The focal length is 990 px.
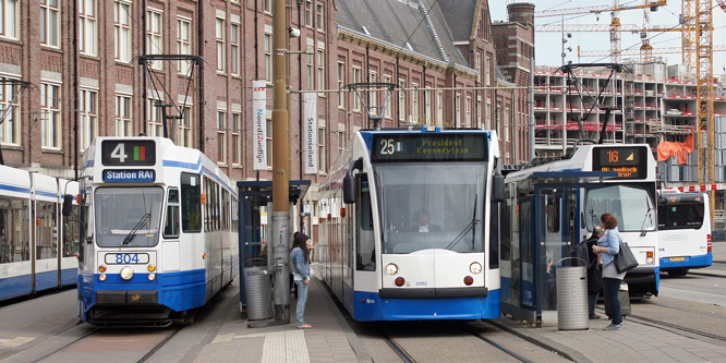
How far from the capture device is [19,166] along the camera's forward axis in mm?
33750

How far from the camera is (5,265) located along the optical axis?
2156 cm

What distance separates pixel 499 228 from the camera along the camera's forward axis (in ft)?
48.9

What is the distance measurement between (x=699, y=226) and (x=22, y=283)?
19.5 metres

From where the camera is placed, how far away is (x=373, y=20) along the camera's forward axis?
62844 millimetres

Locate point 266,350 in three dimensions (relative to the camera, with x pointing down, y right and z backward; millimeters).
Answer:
(2230, -1273, -13094)

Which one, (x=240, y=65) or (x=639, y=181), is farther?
(x=240, y=65)

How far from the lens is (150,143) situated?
16.4m

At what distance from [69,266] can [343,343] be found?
15.7m

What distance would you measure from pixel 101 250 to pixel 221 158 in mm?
29956

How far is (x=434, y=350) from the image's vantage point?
13.2m

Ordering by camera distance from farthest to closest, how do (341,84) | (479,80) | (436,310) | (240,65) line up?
1. (479,80)
2. (341,84)
3. (240,65)
4. (436,310)

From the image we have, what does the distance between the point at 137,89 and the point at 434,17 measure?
38.5 meters

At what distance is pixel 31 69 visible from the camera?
34562 mm

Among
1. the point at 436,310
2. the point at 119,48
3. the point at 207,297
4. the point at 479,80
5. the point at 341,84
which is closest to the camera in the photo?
the point at 436,310

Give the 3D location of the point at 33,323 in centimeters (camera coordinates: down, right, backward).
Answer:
(265, -616, -1853)

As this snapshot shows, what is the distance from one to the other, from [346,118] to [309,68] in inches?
206

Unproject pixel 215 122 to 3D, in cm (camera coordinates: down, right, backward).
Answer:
(-267, -670, -4503)

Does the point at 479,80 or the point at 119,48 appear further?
the point at 479,80

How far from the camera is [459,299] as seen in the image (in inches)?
567

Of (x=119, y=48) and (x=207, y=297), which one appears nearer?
(x=207, y=297)

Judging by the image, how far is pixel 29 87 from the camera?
33125 mm

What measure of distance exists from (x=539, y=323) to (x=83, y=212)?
25.4ft
